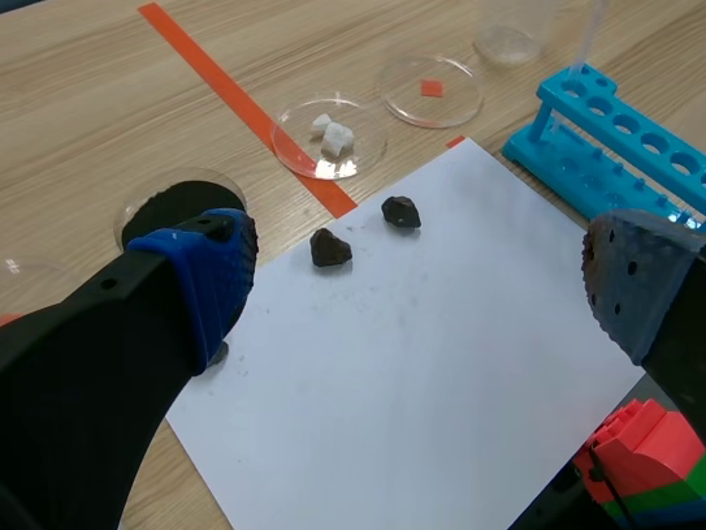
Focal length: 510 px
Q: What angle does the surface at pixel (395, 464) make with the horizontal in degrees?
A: 1 degree
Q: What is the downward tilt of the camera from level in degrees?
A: 58 degrees
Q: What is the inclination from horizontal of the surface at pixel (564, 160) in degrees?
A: 8 degrees
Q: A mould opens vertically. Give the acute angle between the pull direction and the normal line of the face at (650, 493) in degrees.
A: 88 degrees
